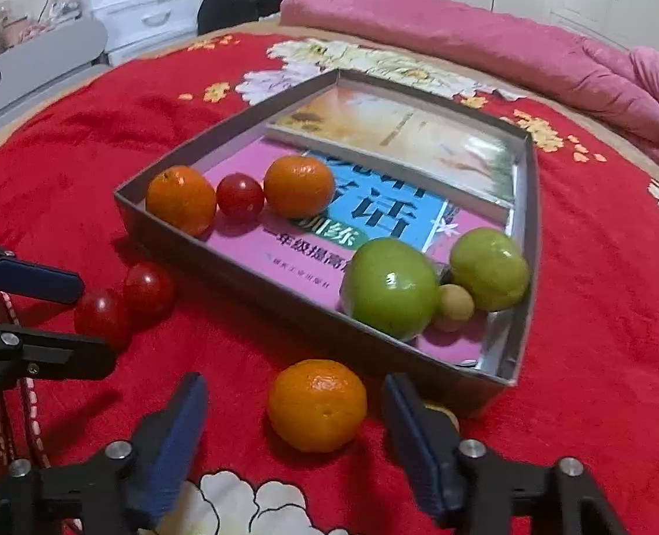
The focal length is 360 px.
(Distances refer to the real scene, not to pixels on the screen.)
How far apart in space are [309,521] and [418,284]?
10.1 centimetres

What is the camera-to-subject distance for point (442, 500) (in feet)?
0.20

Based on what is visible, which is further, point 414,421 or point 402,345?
point 402,345

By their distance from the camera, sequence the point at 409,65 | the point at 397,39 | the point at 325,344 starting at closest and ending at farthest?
the point at 325,344 → the point at 409,65 → the point at 397,39

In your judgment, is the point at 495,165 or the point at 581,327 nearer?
the point at 581,327

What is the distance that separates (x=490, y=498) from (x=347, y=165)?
24.1cm

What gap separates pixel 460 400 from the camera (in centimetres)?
13.5

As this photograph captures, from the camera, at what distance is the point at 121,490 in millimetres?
55

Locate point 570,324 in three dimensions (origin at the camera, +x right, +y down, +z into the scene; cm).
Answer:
(14.3, 3.1, 17.5)

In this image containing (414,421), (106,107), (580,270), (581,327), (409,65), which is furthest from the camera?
(409,65)

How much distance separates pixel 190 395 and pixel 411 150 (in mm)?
247

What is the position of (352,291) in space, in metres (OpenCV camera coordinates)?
(0.009, 0.010, 0.144)

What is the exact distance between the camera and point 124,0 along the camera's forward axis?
90.6cm

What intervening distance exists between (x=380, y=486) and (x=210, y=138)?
23.8 centimetres

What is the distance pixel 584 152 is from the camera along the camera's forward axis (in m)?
0.33

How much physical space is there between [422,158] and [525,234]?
0.330 ft

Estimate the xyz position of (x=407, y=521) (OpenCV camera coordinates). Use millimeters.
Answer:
(32, 96, 109)

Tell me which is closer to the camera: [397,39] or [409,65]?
[409,65]

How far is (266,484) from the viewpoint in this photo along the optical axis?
4.66 inches

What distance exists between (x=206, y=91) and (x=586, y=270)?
39.5 cm

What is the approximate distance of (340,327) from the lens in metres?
0.14

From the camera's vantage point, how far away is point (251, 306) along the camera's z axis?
6.61 inches

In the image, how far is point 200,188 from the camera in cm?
18.0
